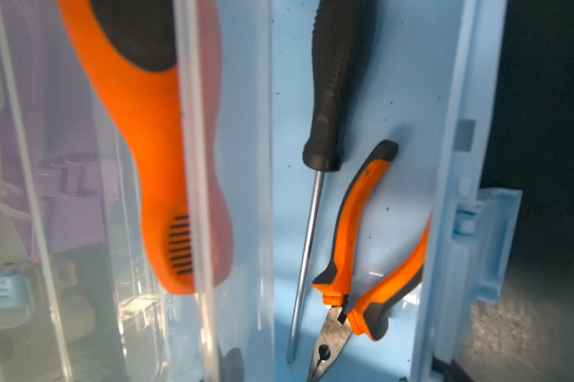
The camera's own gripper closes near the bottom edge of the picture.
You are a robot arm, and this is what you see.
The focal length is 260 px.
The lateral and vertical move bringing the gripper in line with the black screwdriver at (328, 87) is 0.1 centimeters to the right and 8.3 centimeters up.
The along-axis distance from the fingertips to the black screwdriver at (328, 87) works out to 9.0 centimeters.
